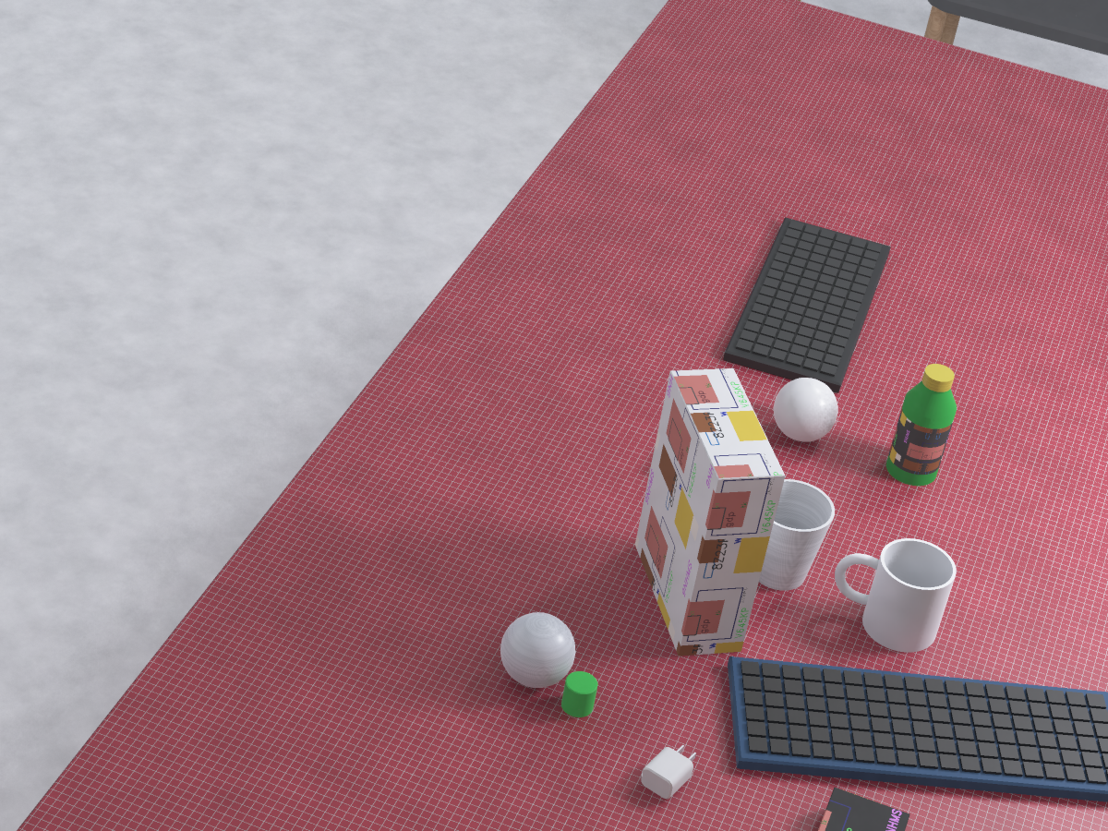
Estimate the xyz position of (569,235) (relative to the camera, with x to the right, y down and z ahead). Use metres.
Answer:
(0.018, -0.208, 2.589)

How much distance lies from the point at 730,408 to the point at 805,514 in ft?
0.649

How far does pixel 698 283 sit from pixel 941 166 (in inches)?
18.09

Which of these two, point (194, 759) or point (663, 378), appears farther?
point (663, 378)

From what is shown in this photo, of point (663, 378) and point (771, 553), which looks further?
point (663, 378)

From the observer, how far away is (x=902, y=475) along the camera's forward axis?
7.545ft

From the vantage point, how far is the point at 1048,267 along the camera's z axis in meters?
2.671

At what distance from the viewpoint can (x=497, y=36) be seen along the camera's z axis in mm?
4354

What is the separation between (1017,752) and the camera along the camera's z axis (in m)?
1.990

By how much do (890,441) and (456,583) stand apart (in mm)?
533

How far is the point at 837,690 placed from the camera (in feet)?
6.636

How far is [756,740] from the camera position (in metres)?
1.960

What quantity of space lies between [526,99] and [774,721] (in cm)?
237.1

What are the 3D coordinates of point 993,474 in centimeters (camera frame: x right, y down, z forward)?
(45.9, 6.1, 233.6)

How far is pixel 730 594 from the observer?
201.9 cm

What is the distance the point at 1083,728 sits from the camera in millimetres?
2025

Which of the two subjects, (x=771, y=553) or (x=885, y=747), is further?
(x=771, y=553)
